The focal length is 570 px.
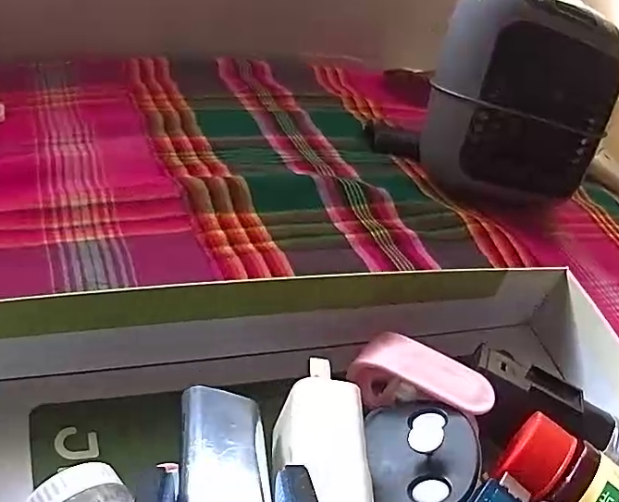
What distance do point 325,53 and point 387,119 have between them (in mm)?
89

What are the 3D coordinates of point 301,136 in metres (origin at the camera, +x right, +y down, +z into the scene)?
(-0.004, -0.070, 0.341)

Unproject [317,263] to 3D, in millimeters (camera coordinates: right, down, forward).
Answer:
(4, 6, 246)

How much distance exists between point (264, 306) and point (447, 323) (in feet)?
0.260

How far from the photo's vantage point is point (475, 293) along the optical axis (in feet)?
0.702

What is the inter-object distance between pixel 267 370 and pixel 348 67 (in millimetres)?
328

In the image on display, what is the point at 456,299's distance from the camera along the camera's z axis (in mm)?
212

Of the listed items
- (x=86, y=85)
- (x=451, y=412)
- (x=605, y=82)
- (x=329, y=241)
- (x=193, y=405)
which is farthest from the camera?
(x=86, y=85)

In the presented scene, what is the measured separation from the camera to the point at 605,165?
44.4 centimetres

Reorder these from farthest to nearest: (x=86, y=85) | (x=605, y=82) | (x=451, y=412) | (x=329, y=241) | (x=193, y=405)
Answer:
(x=86, y=85)
(x=605, y=82)
(x=329, y=241)
(x=451, y=412)
(x=193, y=405)

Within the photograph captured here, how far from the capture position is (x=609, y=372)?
20.5cm

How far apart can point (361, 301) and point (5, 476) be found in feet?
0.413

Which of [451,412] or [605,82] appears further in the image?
[605,82]

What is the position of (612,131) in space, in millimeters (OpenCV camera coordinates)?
(322, -134, 534)

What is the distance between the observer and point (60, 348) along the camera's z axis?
155 millimetres

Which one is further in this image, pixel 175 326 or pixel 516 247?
pixel 516 247

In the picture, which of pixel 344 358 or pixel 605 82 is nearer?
pixel 344 358

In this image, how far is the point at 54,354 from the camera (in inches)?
6.11

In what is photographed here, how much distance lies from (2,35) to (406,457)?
1.175 ft

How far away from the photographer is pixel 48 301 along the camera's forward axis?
0.479 feet

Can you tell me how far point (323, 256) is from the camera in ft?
0.823

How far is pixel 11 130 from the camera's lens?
0.909 feet
